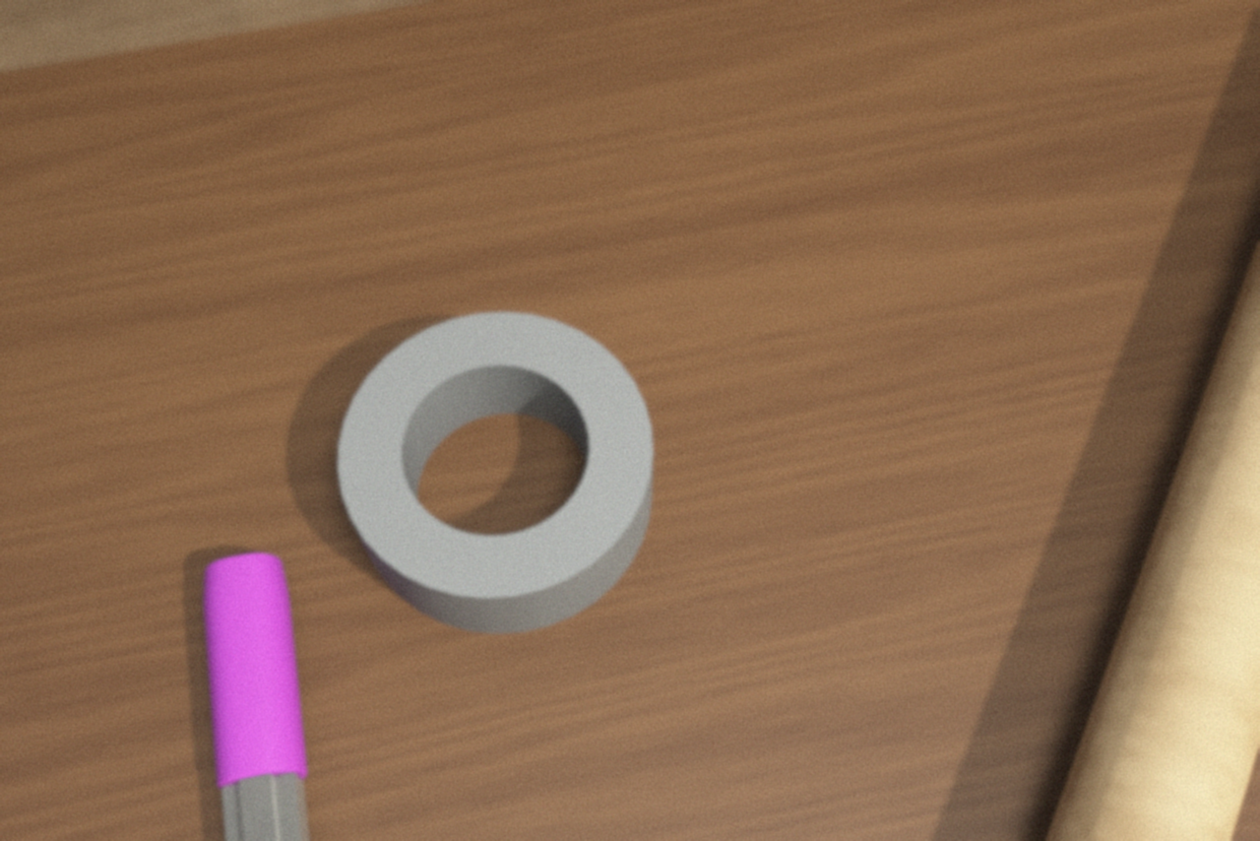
Q: distance camera the surface at (x=1241, y=724)
(Unit: centimetres) Number only.
A: 21.6
Q: distance camera the surface at (x=398, y=472)
(Unit: centimetres) Number only.
A: 24.0
Q: distance camera the surface at (x=307, y=467)
(Unit: centimetres) Number only.
A: 26.2
Q: distance camera the surface at (x=786, y=812)
(Unit: centimetres) Number only.
A: 23.4
Q: distance camera the surface at (x=909, y=305)
(Unit: centimetres) Number only.
A: 27.6
